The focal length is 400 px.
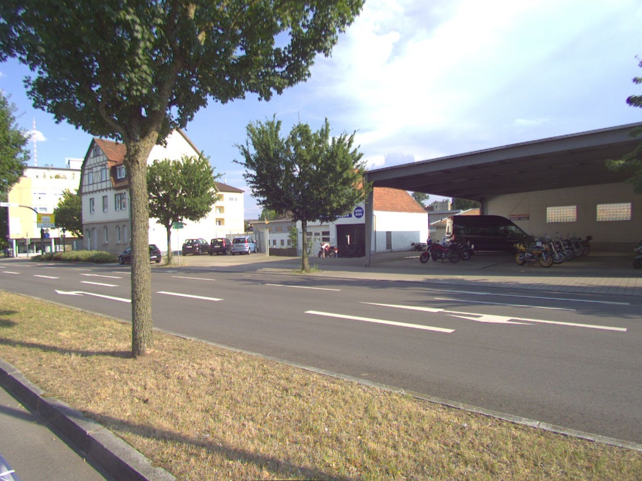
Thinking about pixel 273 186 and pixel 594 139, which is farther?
pixel 273 186

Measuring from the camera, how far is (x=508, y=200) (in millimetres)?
35706

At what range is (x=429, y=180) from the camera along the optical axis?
23143 millimetres

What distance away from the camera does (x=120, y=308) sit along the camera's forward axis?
9136mm

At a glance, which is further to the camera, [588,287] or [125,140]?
[588,287]

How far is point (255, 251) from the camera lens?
118 feet

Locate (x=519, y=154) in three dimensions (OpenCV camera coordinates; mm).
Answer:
(7997, -3399, 16824)

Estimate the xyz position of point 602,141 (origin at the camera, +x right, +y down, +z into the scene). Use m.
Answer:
(10.13, -3.47, 15.26)

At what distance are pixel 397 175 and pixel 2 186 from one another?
52.1 feet

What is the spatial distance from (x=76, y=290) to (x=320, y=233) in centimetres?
2406

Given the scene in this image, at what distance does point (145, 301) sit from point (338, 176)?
11.8 m

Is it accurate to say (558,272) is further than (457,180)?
No

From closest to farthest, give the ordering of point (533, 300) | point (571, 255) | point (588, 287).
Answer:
point (533, 300) → point (588, 287) → point (571, 255)

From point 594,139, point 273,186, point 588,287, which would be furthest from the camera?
point 273,186

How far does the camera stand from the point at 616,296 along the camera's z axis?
1072 centimetres

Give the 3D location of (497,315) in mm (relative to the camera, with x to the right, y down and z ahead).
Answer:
(3420, 1415, 8070)

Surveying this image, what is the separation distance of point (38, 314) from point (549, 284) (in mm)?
13973

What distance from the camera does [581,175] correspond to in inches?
1014

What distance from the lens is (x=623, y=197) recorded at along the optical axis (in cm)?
3057

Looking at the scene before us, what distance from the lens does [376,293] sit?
1180 cm

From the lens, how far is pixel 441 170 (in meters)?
18.6

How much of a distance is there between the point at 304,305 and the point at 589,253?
76.6 ft

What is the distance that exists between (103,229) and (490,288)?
37.4 m
